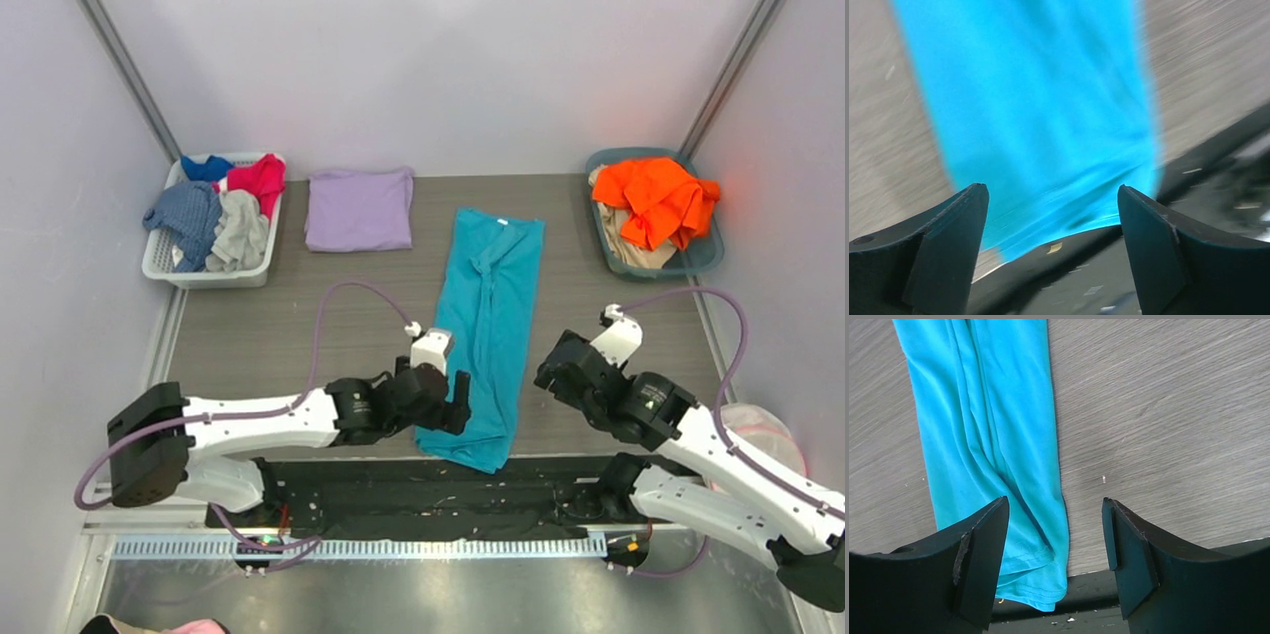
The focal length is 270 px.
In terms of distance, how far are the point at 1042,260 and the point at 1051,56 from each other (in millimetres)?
185

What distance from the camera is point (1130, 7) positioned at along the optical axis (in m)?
0.244

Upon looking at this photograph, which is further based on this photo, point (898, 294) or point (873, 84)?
point (873, 84)

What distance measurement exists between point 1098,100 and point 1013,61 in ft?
0.257

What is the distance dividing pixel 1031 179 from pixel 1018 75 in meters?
0.083

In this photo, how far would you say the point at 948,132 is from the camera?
0.201 meters

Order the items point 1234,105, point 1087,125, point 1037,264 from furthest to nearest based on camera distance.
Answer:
point 1234,105, point 1037,264, point 1087,125

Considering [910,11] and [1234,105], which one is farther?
[1234,105]

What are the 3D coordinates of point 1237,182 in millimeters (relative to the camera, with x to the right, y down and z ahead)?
(203, 29, 302)

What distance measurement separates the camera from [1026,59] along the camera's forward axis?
0.682ft

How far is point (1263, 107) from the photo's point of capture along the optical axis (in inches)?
12.68

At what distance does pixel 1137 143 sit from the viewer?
0.811ft

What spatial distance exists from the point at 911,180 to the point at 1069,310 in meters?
0.184

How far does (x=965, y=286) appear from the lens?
0.114 metres

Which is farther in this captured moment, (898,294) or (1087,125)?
(1087,125)

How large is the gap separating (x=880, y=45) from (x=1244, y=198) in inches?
14.92

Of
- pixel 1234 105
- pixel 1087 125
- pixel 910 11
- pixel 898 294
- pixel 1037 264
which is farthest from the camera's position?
pixel 1234 105

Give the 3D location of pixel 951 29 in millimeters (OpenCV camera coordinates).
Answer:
(-77, -90, 188)

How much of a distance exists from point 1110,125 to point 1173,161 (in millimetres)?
92

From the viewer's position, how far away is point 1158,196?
0.287 m

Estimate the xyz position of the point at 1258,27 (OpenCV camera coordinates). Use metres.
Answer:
(0.220, -0.144, 0.297)

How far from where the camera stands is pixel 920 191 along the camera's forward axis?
0.662 feet

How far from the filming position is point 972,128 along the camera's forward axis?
204 mm
